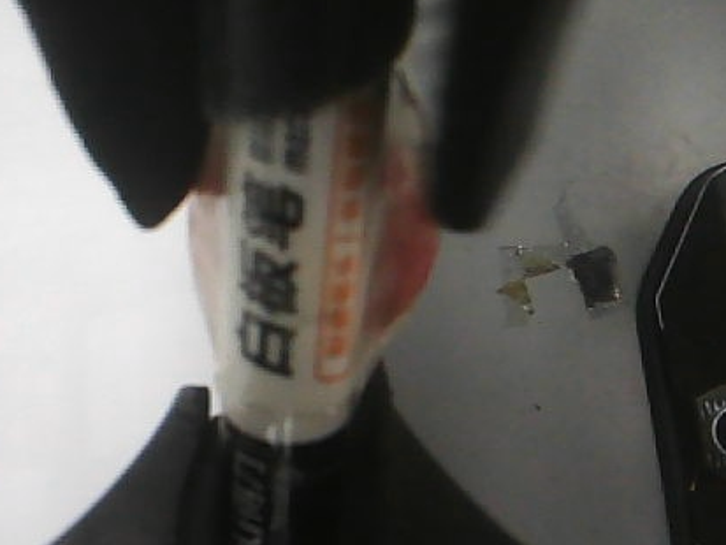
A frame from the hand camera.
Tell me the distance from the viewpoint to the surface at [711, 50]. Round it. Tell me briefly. I'd say 107 cm.
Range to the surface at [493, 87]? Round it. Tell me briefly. Maybe 7 cm.
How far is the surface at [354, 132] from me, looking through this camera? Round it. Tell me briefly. The surface at [354, 132] sits about 7 cm away.
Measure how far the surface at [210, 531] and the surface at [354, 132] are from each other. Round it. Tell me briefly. Just about 5 cm.
